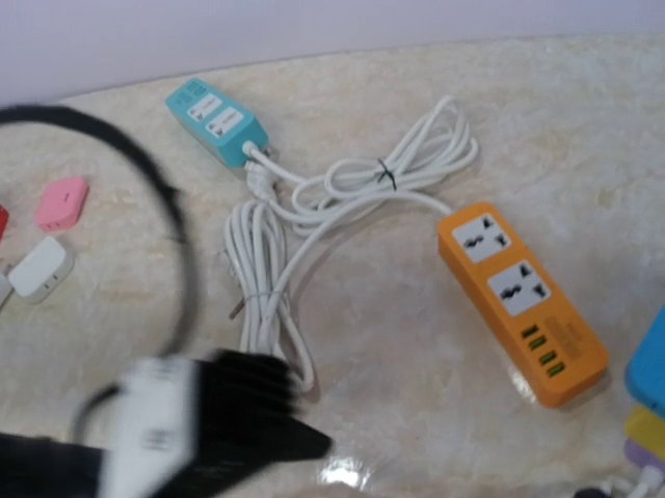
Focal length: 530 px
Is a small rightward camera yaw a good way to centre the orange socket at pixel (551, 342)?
yes

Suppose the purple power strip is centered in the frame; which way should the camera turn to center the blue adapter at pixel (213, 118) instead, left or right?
left

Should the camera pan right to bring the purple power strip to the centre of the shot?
yes

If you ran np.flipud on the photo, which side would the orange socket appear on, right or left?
right

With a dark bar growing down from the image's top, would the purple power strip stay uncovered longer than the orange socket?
yes

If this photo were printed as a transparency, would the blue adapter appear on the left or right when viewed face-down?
right

